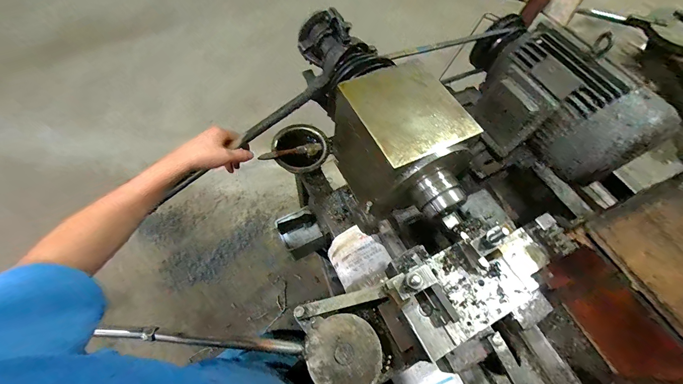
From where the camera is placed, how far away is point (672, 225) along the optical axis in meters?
0.387

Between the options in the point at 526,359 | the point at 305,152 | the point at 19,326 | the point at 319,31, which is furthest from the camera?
the point at 305,152

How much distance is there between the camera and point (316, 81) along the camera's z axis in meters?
0.548

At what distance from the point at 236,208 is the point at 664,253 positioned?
4.676 feet

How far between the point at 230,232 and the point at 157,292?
1.221 feet

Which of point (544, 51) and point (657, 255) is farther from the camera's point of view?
point (544, 51)

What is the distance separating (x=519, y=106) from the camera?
534 millimetres

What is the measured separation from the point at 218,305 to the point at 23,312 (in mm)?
1094

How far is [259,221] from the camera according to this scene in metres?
1.468

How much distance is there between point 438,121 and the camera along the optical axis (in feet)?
1.428

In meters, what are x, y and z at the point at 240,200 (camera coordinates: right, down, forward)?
(-0.504, 0.044, 1.474)

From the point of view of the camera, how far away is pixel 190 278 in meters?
1.289

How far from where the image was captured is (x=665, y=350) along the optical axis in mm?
486

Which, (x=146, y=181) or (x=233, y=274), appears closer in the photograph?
(x=146, y=181)

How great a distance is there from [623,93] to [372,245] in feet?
1.672

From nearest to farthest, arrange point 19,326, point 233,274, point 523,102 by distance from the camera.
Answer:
point 19,326 < point 523,102 < point 233,274

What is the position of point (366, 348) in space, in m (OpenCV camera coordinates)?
(0.034, 0.212, 0.399)

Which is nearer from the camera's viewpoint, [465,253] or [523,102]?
[465,253]

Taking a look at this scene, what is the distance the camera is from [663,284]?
0.421 metres

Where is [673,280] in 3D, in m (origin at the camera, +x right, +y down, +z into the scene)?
(0.459, 0.122, 0.408)

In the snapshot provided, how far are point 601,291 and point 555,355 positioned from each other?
18.9 centimetres

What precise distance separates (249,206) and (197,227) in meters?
0.261

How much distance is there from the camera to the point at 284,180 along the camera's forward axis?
157.6cm
